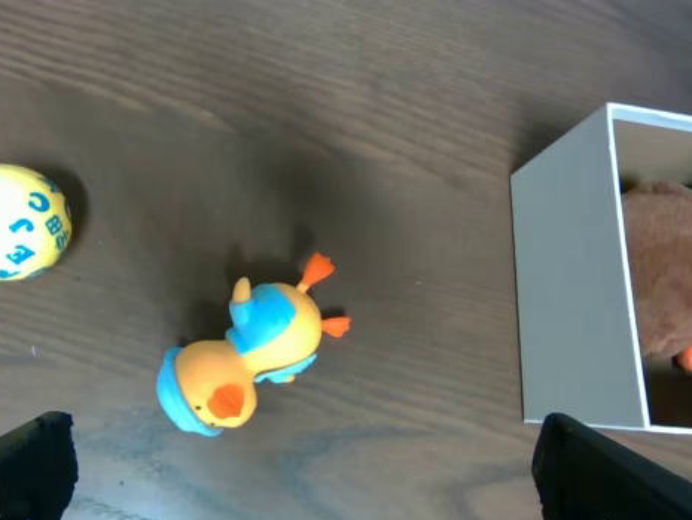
Q1. Is the orange-and-yellow duck toy @ (213,371) left or right of the gripper, and by how much in inches? No need to be exact. Answer in JSON. Positive means right.
A1. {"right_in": -2}

Q2. How far is the yellow ball beyond where the jaws currently end, along the gripper axis in inches? No need to be exact. Answer in JSON.
A2. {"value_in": 6}

Q3. How far do the arm's fingertips sit from the brown plush toy @ (679,231) in inches? No need to be exact. Answer in JSON.
A3. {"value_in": 12}

Q4. If I'm looking through this camera, how far away is the orange-and-yellow duck toy @ (213,371) in inches? No need to be exact. Answer in JSON.
A4. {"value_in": 10}

